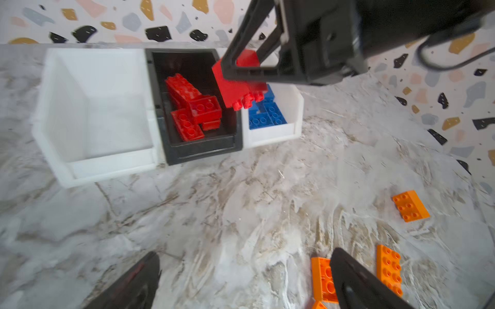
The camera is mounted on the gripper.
If you crop this photo a little at a time from the top edge, which of the red lego @ (x=203, y=108) or the small orange brick @ (x=410, y=205) gets cut off first? Format: JSON Answer: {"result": "the red lego"}
If the photo is rotated 90 degrees clockwise, which ends up farther left: the small orange brick @ (x=410, y=205) or the red lego @ (x=203, y=108)? Format: JSON Answer: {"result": "the small orange brick"}
Sliding the small orange brick @ (x=410, y=205) away from the red lego @ (x=203, y=108)? Push it right or left, as the camera sees it? Format: JSON Answer: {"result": "right"}
